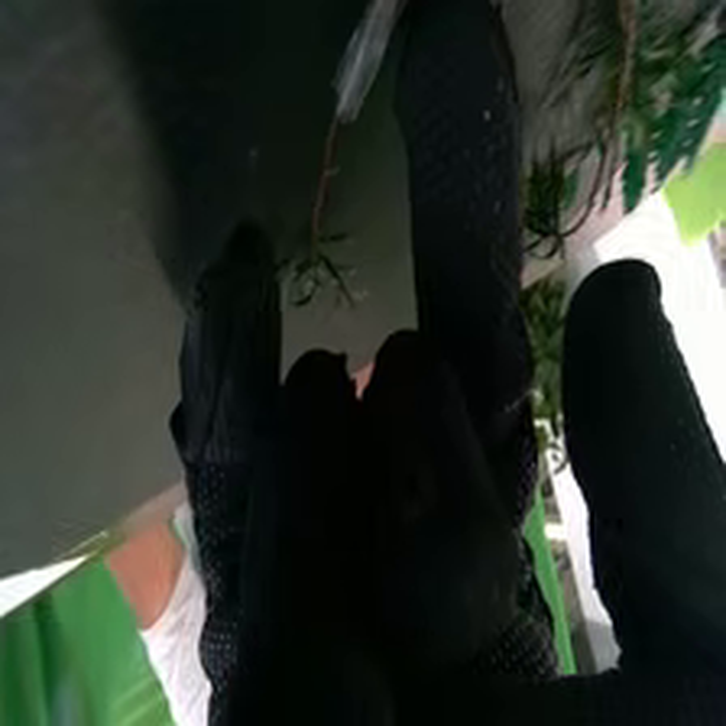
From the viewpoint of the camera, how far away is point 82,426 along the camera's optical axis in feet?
0.472

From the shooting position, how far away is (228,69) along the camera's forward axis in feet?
0.244

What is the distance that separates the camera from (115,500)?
0.224 metres

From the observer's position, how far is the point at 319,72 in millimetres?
86

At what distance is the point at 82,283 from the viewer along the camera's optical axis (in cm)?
9.3

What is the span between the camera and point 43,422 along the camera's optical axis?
0.128 m

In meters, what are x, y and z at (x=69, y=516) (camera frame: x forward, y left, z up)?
(0.205, 0.167, -0.050)

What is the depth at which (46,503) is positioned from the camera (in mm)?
176

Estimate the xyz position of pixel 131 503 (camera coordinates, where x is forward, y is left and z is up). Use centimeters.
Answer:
(24.4, 15.8, -5.4)

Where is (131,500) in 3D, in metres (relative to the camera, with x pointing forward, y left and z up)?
(0.241, 0.156, -0.052)

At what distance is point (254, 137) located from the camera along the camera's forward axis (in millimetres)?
89

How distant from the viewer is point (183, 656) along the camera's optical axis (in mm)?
634
